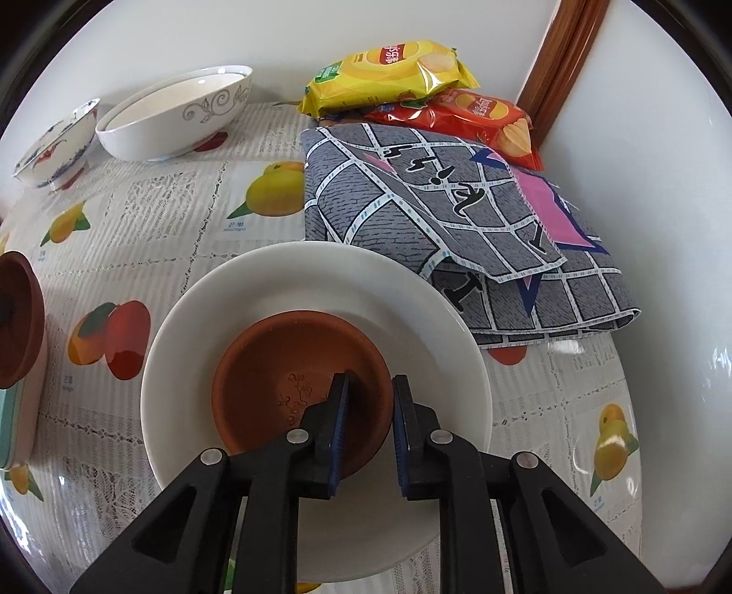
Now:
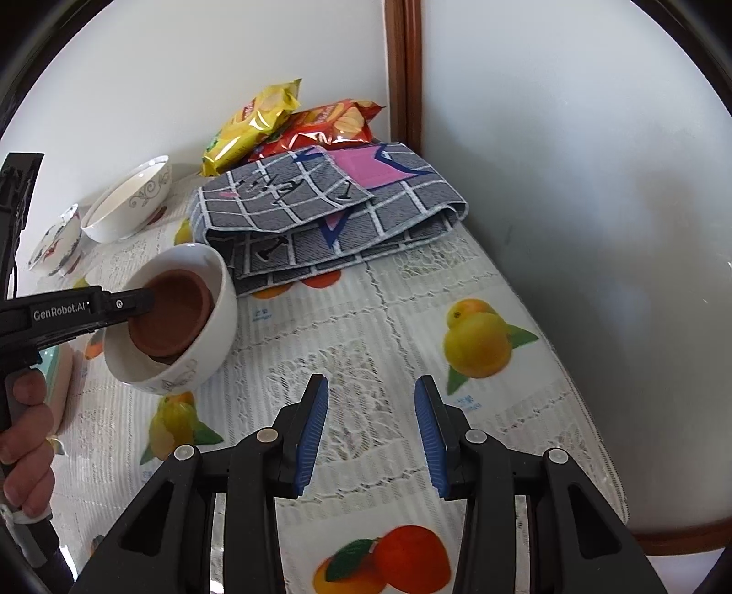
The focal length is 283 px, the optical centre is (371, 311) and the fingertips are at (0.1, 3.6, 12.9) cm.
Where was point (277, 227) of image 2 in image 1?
[492, 270]
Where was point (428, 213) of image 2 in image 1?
[620, 314]
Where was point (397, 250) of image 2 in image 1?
[575, 336]
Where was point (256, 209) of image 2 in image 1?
[443, 215]
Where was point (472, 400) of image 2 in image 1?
[601, 499]
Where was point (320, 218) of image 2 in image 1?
[530, 274]
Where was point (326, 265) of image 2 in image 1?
[520, 337]
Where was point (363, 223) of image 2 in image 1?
[558, 294]
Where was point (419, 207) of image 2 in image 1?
[613, 303]
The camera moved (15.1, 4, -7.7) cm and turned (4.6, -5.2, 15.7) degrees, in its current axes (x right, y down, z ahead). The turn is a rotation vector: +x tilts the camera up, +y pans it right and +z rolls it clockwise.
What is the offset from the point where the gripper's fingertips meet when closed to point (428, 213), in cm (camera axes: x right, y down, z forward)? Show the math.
In image 1: (620, 314)
Lens distortion: too large to triangulate
Estimated depth: about 21.2 cm
Right of the camera: about 4.5 cm
Down from the camera: about -7.8 cm
Offset = (right, down, depth) - fingertips = (4.5, -7.8, 21.2) - (0.1, 3.6, 12.9) = (4.4, -11.4, 8.3) cm
Between the fingers? no
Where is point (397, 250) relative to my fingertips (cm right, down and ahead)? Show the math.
In image 1: (575, 336)
Lens distortion: too large to triangulate
Estimated depth: about 23.7 cm
Right of the camera: about 2.2 cm
Down from the camera: about -5.3 cm
Offset = (right, down, depth) - fingertips = (2.2, -5.3, 23.7) - (0.1, 3.6, 12.9) = (2.1, -8.9, 10.8) cm
Between the fingers? no
